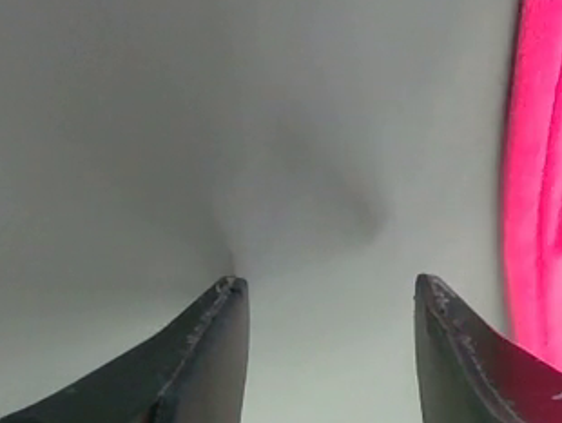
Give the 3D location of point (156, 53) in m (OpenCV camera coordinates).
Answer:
(-0.023, -0.029, 0.131)

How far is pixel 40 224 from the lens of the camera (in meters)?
0.138

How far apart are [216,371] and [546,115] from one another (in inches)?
3.77

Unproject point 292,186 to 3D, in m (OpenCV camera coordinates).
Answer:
(0.003, -0.005, 0.151)

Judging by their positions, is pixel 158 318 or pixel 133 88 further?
pixel 158 318

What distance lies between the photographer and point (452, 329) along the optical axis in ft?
0.368

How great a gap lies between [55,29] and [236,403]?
0.077 m

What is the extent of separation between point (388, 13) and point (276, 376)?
0.292 ft

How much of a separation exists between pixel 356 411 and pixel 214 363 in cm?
8.4

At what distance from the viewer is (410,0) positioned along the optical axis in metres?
0.141

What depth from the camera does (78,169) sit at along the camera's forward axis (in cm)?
13.6

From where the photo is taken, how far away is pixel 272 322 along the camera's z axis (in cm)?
16.5

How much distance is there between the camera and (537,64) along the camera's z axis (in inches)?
6.02

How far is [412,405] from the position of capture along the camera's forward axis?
0.634ft

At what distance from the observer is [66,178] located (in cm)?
13.6

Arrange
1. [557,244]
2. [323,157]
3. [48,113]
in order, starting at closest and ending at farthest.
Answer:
[48,113]
[323,157]
[557,244]

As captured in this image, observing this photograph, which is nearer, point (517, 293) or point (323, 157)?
point (323, 157)

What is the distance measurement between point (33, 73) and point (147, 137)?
0.023 metres

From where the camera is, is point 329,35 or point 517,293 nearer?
point 329,35

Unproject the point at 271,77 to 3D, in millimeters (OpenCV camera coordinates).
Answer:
(-2, -26, 139)

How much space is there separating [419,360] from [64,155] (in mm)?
90

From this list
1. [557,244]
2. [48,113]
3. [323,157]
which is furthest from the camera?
[557,244]

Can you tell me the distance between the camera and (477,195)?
0.168 meters
